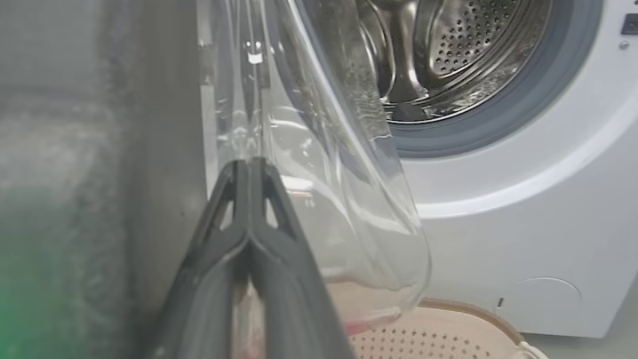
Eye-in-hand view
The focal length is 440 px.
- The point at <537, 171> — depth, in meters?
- The depth is 0.570 meters.
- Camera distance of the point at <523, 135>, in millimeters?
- It's 551 millimeters away.
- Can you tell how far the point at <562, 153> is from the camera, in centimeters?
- Close to 55.5 centimeters.
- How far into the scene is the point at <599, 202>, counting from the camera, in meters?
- It's about 0.570 meters away.
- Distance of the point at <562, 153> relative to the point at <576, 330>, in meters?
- Looks like 0.297 meters.
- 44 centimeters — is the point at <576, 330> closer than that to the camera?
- no
